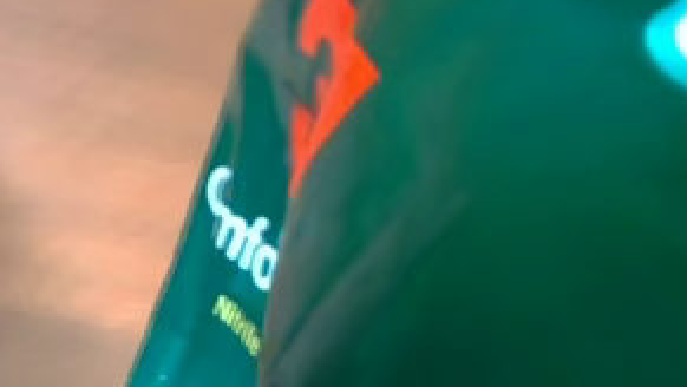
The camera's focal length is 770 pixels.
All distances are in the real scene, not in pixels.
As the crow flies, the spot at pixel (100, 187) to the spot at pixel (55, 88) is 5.6 cm.
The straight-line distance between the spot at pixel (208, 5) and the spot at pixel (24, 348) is 21.3 cm.
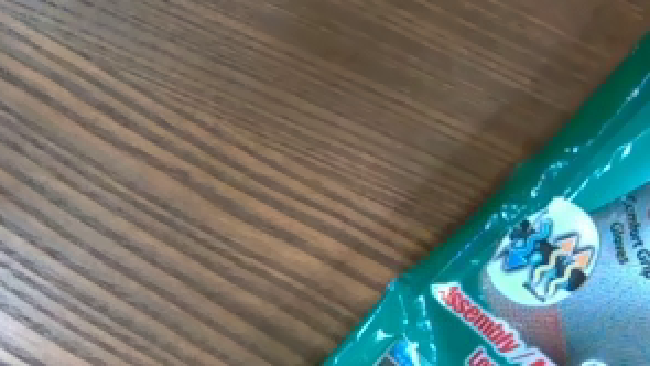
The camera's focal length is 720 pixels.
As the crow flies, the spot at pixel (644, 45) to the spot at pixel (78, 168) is 16.3 cm.
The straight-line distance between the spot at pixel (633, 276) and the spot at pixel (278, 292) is 10.0 cm.
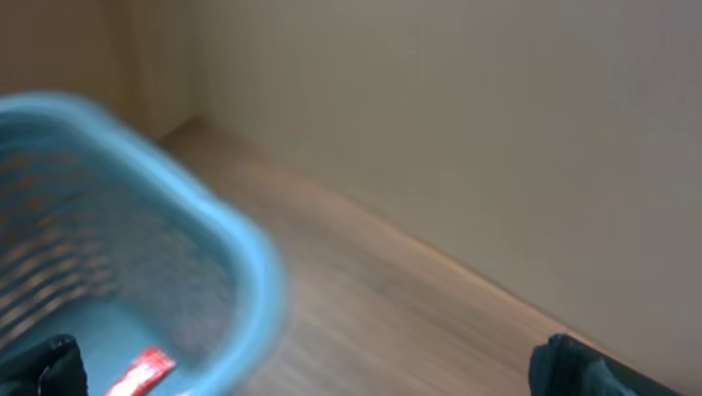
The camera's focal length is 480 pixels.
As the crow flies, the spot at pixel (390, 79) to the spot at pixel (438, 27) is 8.9 cm.
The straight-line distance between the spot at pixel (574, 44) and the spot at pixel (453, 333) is 35.2 cm.
